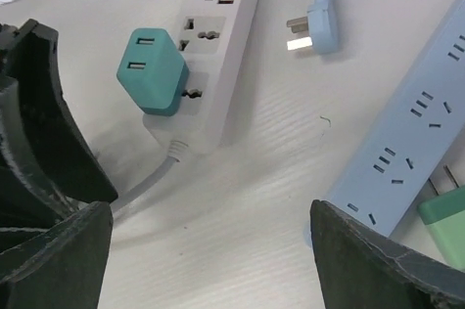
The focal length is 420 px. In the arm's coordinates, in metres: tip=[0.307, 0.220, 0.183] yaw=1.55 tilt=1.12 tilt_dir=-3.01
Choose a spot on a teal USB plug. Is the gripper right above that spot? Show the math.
Teal USB plug: at (153, 71)
Spot straight below the gripper: (284, 230)
Error right in the picture ~ -0.059 m
Error up in the picture ~ 0.090 m
Picture right, in the arm's axes = (cos(yaw), sin(yaw)) = (cos(1.55), sin(1.55)) = (0.021, 1.000)
Picture up, in the arm's axes = (-sin(yaw), cos(yaw)) = (-1.000, 0.021)
Move = error right * picture right + error up * picture up = -0.059 * (0.021, 1.000) + 0.090 * (-1.000, 0.021) = (-0.091, -0.057) m
New position = tip + move = (0.307, 0.220) + (-0.091, -0.057) = (0.216, 0.163) m
Distance to move = sqrt((-0.091)**2 + (-0.057)**2) = 0.107 m
Lined up (within 0.02 m)? 0.107 >= 0.02, so no
